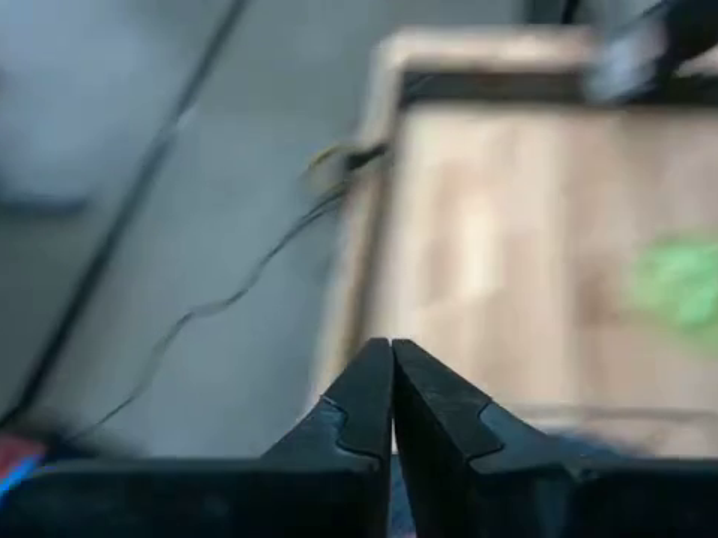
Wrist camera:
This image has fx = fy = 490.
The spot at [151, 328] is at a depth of 1510 mm.
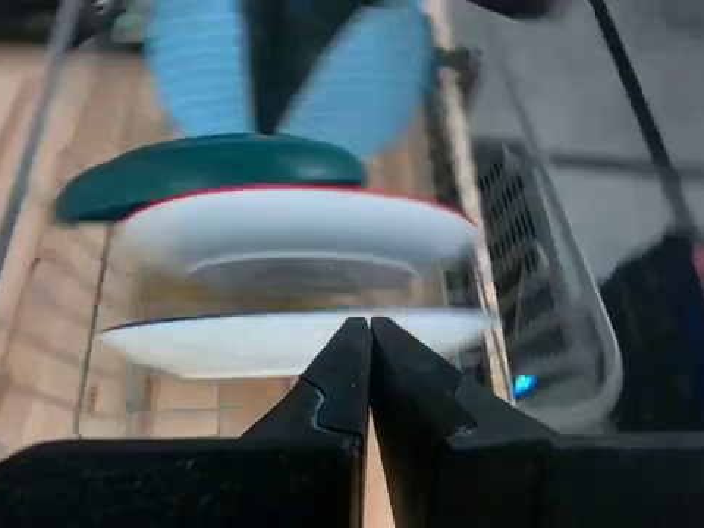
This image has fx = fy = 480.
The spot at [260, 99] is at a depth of 204 mm.
